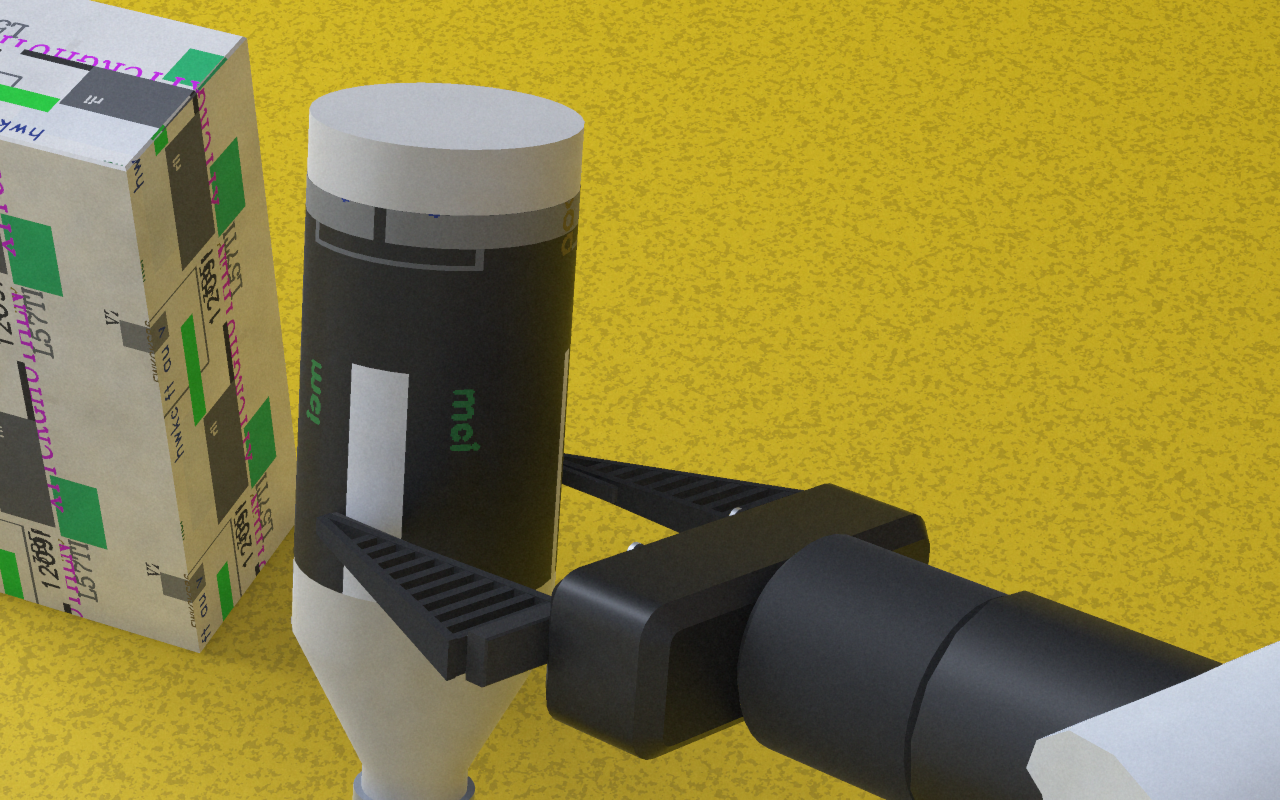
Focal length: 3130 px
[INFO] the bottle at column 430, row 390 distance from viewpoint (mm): 703
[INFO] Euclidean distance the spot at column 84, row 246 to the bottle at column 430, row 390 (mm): 141
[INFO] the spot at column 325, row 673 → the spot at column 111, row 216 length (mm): 135
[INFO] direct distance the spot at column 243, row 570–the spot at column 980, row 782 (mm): 342
